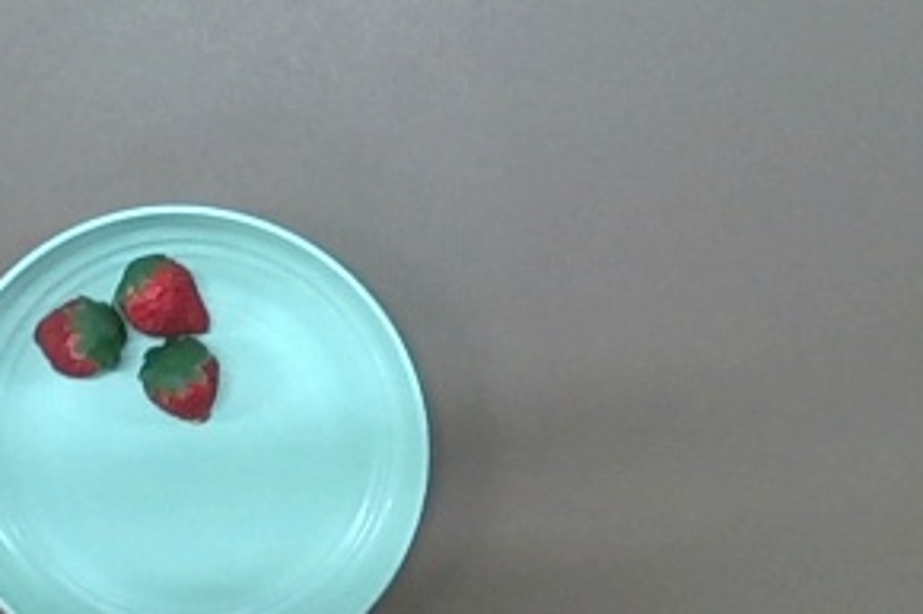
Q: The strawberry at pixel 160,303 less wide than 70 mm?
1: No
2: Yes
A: 2
